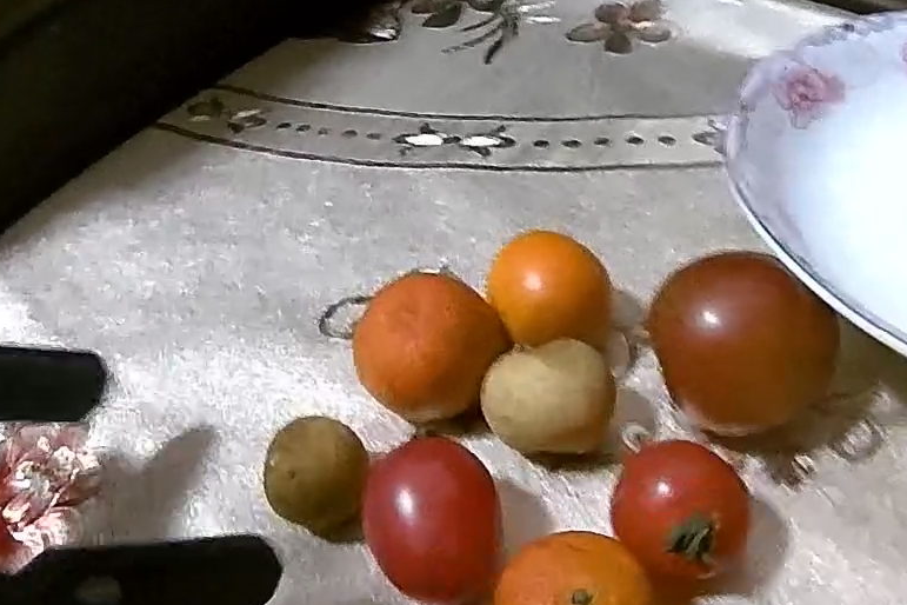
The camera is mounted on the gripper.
Q1. Sweeping your eyes across this photo in one direction, from which side, right or left, should you start so that the dark red tomato at pixel (431, 499) is seen before the dark reddish-brown round fruit at pixel (744, 345)?
A1. left

Q2. To slide the dark red tomato at pixel (431, 499) until it touches the dark reddish-brown round fruit at pixel (744, 345), which way, left or right, must the dark red tomato at pixel (431, 499) be pushed as seen in the image?
A2. right

